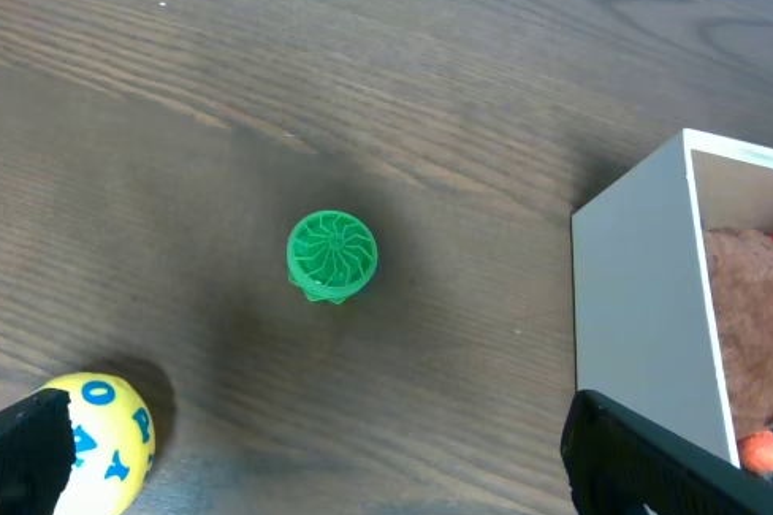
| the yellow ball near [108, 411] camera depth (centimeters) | 21 |
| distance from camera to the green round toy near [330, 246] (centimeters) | 29 |
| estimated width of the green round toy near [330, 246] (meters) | 0.05 |
